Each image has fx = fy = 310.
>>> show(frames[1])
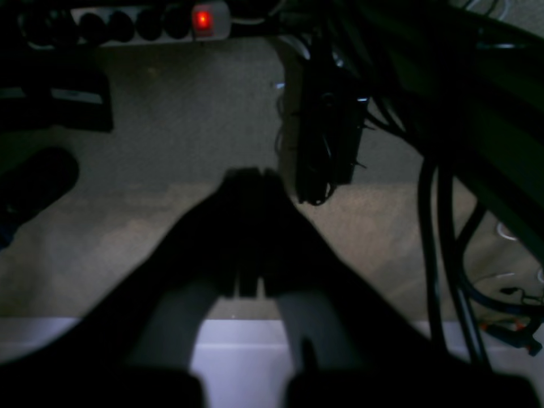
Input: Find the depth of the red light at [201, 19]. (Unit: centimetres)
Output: 42.0
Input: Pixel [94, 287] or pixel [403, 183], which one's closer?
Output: pixel [403, 183]
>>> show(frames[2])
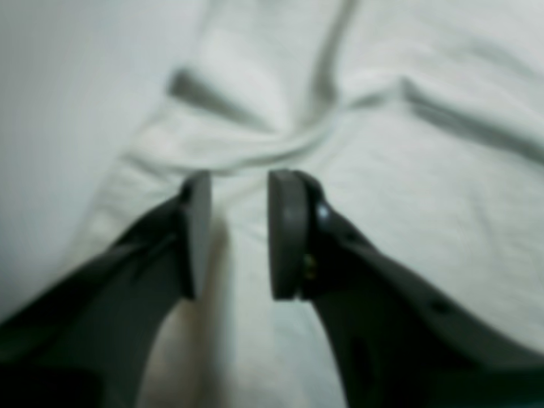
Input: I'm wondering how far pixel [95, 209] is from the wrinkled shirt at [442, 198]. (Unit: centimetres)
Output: 19.5
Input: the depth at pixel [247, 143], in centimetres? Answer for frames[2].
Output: 17.0
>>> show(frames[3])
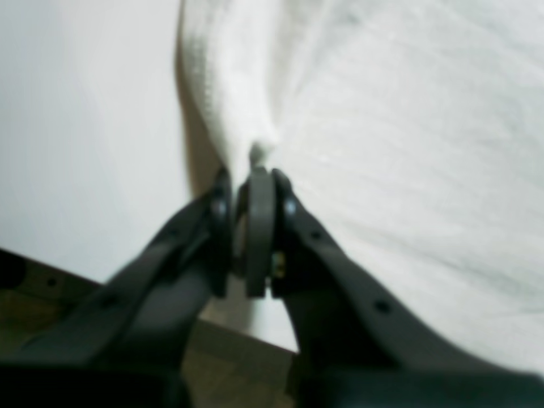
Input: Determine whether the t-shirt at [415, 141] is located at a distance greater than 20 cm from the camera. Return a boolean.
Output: false
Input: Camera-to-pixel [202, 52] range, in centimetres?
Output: 10.5
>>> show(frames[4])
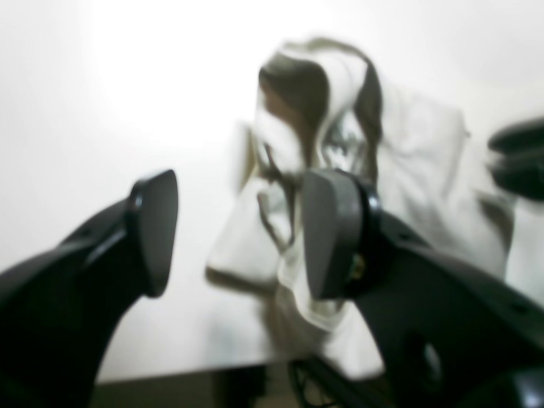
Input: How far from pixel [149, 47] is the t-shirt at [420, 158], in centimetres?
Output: 19.0
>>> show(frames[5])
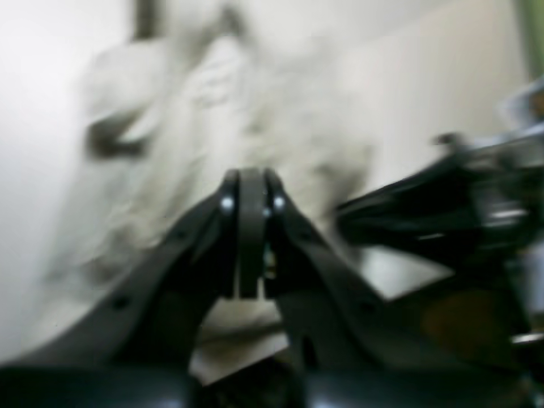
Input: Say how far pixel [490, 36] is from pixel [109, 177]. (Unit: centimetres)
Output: 52.2
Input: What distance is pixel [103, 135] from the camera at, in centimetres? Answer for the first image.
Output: 64.8
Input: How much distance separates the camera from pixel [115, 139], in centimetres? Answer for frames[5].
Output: 17.0
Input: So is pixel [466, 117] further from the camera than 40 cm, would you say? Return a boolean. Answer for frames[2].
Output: false
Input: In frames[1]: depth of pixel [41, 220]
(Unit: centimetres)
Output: 77.9
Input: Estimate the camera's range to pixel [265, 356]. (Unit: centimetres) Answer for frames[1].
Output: 104.8
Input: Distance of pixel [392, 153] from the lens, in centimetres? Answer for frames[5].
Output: 31.1
